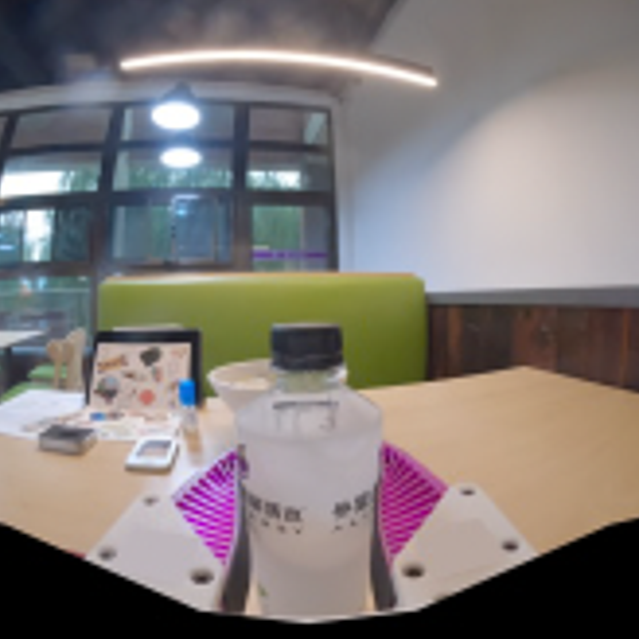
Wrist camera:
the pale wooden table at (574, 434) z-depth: 38 cm
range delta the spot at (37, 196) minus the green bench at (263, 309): 104 cm
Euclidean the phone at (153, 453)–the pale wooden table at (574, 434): 60 cm
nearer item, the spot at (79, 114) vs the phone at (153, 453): the phone at (153, 453)
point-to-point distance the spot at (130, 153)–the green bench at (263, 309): 265 cm
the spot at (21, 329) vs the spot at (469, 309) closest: the spot at (469, 309)
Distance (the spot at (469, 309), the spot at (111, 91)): 365 cm
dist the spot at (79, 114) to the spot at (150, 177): 118 cm
